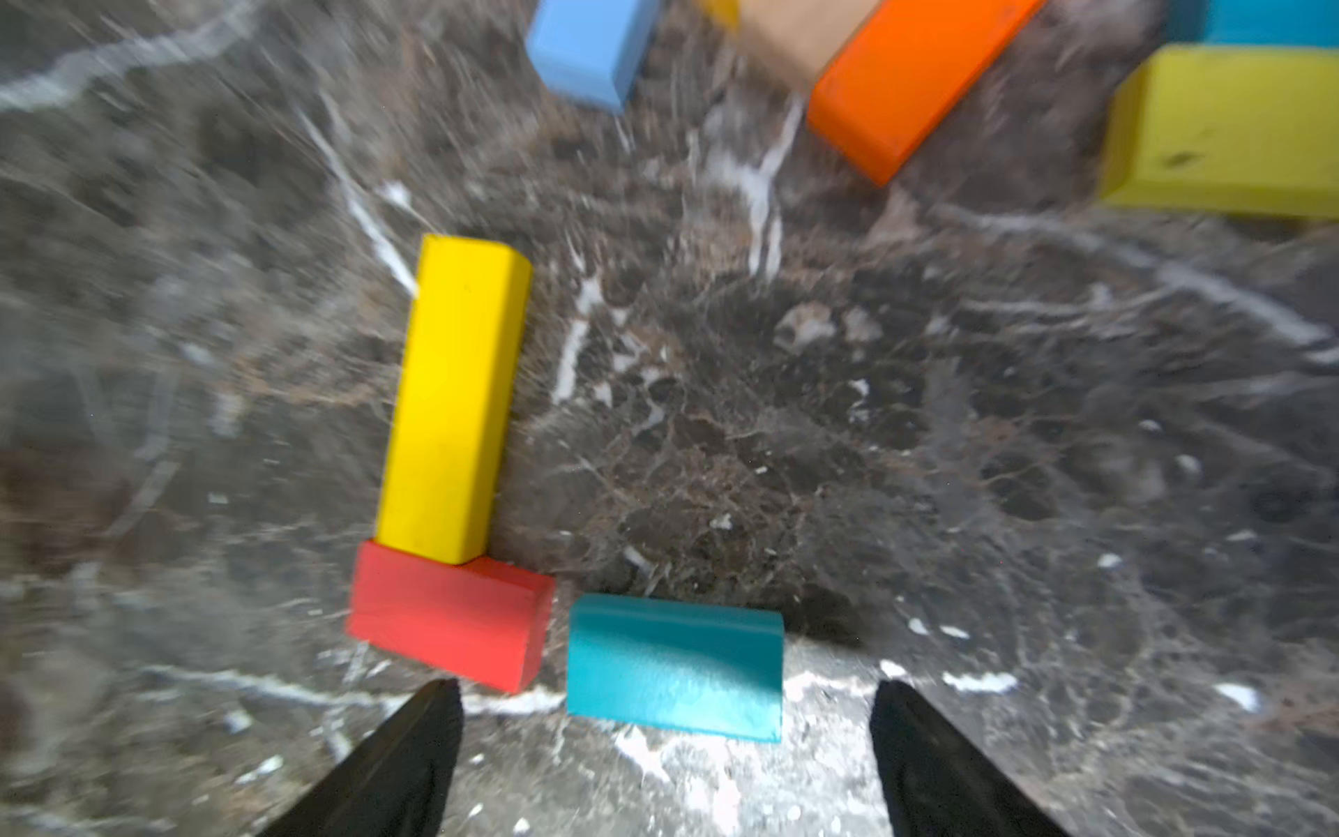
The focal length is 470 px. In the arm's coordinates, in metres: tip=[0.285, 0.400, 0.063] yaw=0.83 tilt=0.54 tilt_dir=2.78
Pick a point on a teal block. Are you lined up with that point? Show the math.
Teal block: at (667, 664)
Spot straight below the gripper: (689, 639)
Gap right in the image ~ -0.006 m
Gap up in the image ~ -0.007 m
Image right, in the arm's axes = (cos(yaw), sin(yaw)) = (cos(0.83), sin(0.83)) = (0.675, 0.738)
Image up, in the arm's axes = (-sin(yaw), cos(yaw)) = (-0.738, 0.675)
Move = gap right * image right + gap up * image up = -0.006 * (0.675, 0.738) + (-0.007) * (-0.738, 0.675) = (0.001, -0.009) m
New position = tip + move = (0.285, 0.400) + (0.001, -0.009) = (0.286, 0.391) m
Length of the move = sqrt(0.001**2 + (-0.009)**2) = 0.009 m
Lined up (within 0.02 m)? 0.009 < 0.02, so yes
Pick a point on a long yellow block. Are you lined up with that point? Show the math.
Long yellow block: at (467, 321)
Spot straight below the gripper: (689, 639)
Gap right in the image ~ -0.067 m
Gap up in the image ~ 0.082 m
Image right, in the arm's axes = (cos(yaw), sin(yaw)) = (cos(0.83), sin(0.83)) = (0.675, 0.738)
Image up, in the arm's axes = (-sin(yaw), cos(yaw)) = (-0.738, 0.675)
Move = gap right * image right + gap up * image up = -0.067 * (0.675, 0.738) + 0.082 * (-0.738, 0.675) = (-0.106, 0.006) m
New position = tip + move = (0.285, 0.400) + (-0.106, 0.006) = (0.179, 0.406) m
Length of the move = sqrt((-0.106)**2 + 0.006**2) = 0.106 m
Lined up (within 0.02 m)? 0.106 >= 0.02, so no
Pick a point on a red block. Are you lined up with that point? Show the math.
Red block: at (462, 617)
Spot straight below the gripper: (689, 639)
Gap right in the image ~ -0.069 m
Gap up in the image ~ 0.000 m
Image right, in the arm's axes = (cos(yaw), sin(yaw)) = (cos(0.83), sin(0.83)) = (0.675, 0.738)
Image up, in the arm's axes = (-sin(yaw), cos(yaw)) = (-0.738, 0.675)
Move = gap right * image right + gap up * image up = -0.069 * (0.675, 0.738) + 0.000 * (-0.738, 0.675) = (-0.047, -0.051) m
New position = tip + move = (0.285, 0.400) + (-0.047, -0.051) = (0.238, 0.349) m
Length of the move = sqrt((-0.047)**2 + (-0.051)**2) = 0.069 m
Lined up (within 0.02 m)? 0.069 >= 0.02, so no
